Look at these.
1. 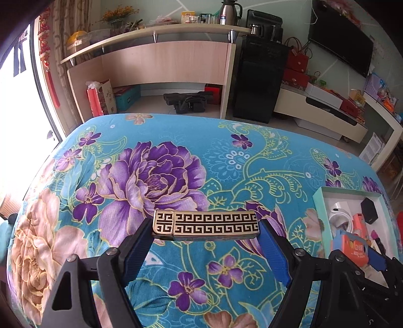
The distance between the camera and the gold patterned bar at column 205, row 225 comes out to 11 cm.
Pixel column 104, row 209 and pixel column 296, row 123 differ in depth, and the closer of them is pixel column 104, row 209.
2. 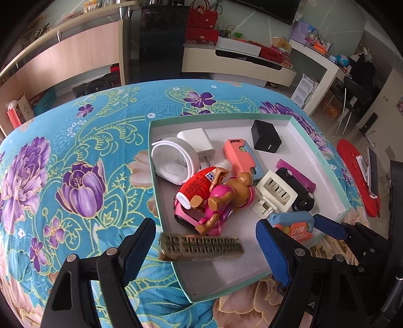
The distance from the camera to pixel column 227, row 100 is 31 cm.
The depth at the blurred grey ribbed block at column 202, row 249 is 13 cm.
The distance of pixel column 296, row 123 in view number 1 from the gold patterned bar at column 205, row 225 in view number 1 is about 160 cm.
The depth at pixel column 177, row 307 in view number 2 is 12 cm.
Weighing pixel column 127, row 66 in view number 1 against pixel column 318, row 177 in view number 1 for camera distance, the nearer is pixel column 318, row 177 in view number 1.
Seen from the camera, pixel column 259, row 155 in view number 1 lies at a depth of 29 cm.
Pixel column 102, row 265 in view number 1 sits 6 cm from the camera.
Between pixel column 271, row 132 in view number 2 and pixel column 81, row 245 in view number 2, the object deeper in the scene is pixel column 271, row 132 in view number 2.
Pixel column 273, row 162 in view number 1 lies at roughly 28 cm from the camera.
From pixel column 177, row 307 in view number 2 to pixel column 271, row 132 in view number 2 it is 27 cm.
